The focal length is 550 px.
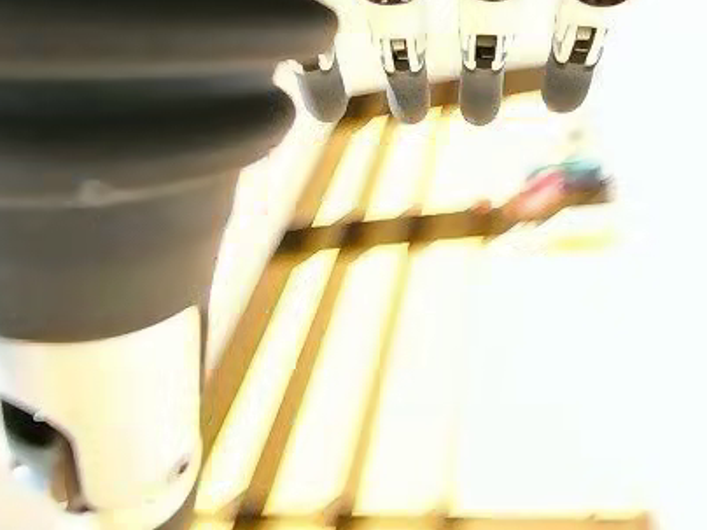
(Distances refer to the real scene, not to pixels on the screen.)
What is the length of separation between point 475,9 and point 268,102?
0.259 feet

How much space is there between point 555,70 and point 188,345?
0.382 ft

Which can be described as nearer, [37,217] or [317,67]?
[37,217]

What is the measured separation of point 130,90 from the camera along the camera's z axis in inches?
2.11

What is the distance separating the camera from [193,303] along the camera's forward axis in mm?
74

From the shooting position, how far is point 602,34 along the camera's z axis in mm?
124

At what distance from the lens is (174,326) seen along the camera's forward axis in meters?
0.073

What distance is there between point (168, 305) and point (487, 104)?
132 millimetres

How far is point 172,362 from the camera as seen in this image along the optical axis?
0.075 metres

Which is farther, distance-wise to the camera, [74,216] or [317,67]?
[317,67]

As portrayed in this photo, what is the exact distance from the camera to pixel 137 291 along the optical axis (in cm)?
6.5

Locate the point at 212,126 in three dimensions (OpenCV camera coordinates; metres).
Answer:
(-0.014, -0.014, 0.059)

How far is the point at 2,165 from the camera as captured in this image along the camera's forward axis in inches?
2.02

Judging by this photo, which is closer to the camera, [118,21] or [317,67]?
[118,21]

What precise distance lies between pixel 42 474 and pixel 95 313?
2.3cm

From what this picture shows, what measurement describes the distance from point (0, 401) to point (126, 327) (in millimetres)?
18

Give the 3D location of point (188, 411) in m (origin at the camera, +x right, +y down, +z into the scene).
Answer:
(-0.023, 0.021, 0.082)

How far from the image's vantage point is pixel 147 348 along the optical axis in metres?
0.071

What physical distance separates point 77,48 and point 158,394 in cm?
4.3

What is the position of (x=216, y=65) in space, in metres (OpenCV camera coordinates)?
(-0.013, -0.019, 0.056)

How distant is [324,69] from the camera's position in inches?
5.84
